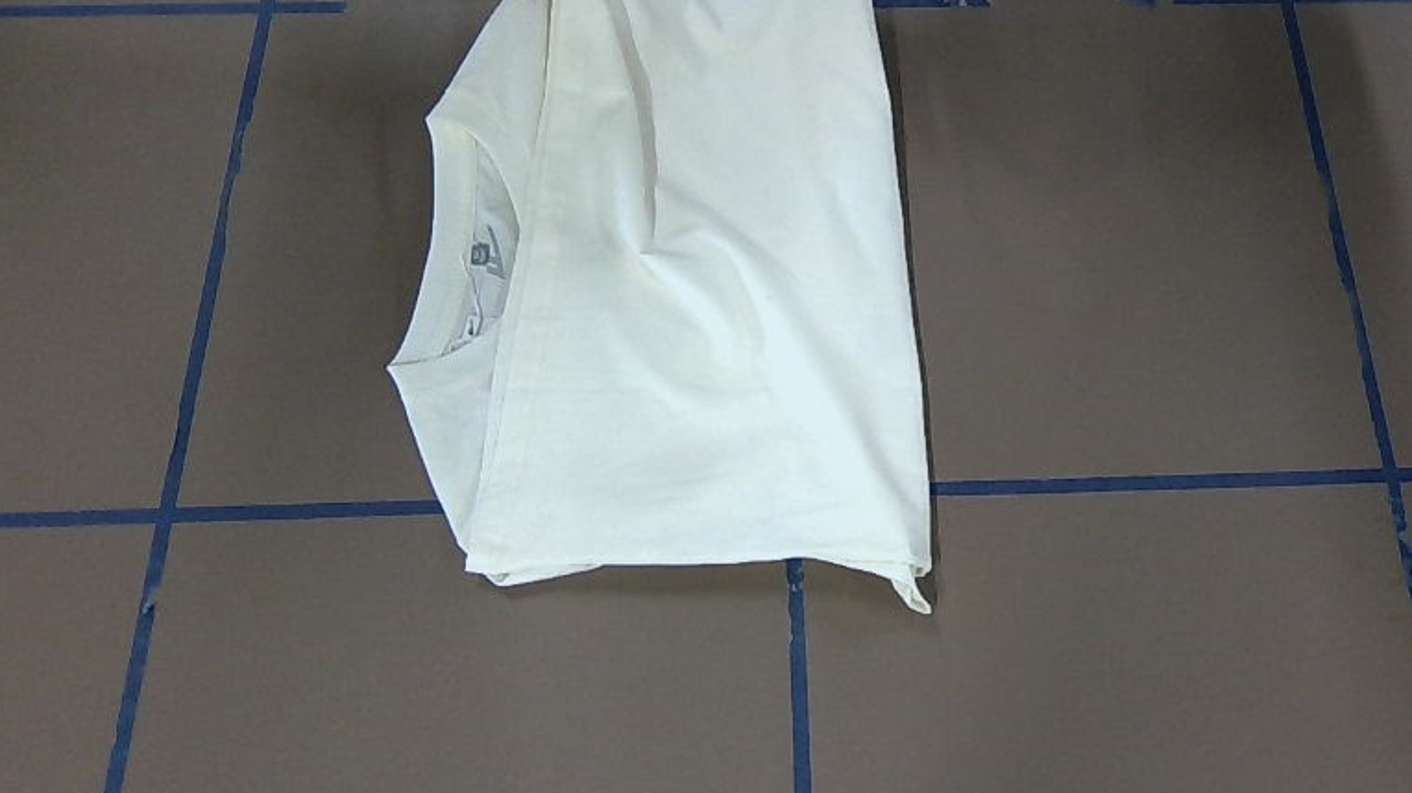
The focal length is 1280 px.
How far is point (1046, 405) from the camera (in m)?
0.869
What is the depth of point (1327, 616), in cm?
81.7
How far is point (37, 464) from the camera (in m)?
0.815
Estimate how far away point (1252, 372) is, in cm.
88.3
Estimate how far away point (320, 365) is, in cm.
85.4
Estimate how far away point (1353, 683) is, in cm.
80.3
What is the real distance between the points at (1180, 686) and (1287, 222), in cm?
35.0
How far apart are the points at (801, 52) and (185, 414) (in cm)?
49.3
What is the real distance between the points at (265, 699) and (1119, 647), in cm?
52.1
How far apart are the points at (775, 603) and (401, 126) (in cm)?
44.6
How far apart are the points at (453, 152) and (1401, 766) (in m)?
0.729
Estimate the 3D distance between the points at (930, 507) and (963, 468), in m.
0.037
